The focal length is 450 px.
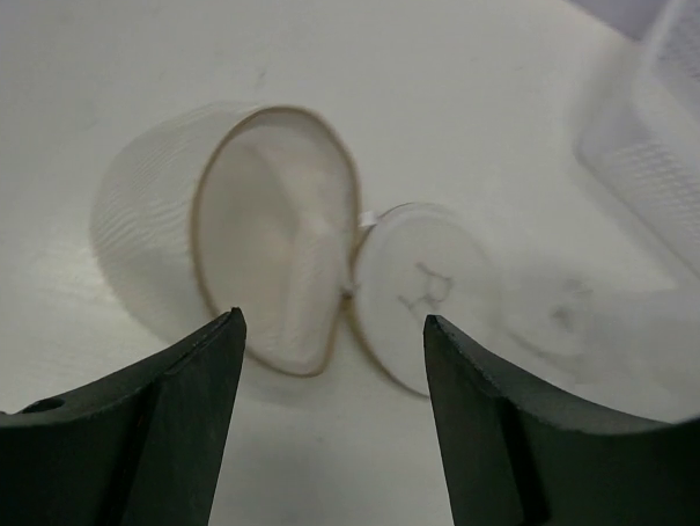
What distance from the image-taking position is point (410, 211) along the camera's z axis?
39.8 cm

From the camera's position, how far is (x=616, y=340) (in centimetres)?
45.9

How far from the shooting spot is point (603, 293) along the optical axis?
0.465 metres

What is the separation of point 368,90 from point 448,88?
0.290ft

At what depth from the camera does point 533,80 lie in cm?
49.0

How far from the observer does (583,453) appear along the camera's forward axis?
48mm

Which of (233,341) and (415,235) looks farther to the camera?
(415,235)

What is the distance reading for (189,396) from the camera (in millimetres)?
100

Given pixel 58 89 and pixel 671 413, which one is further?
pixel 671 413

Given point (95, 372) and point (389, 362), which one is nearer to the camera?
point (95, 372)

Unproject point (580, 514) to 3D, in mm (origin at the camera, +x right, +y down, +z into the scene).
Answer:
(28, 31, 55)

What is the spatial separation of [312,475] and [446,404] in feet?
0.799

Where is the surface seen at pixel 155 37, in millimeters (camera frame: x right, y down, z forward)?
(-150, -174, 349)

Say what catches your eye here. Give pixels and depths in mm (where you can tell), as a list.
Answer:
- basket [665,150]: 390 mm
- open laundry bag [145,220]

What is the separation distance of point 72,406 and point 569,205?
0.492 metres

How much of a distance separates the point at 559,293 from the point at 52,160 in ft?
1.451

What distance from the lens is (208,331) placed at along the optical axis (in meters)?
0.123

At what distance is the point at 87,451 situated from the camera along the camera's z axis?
2.47 inches
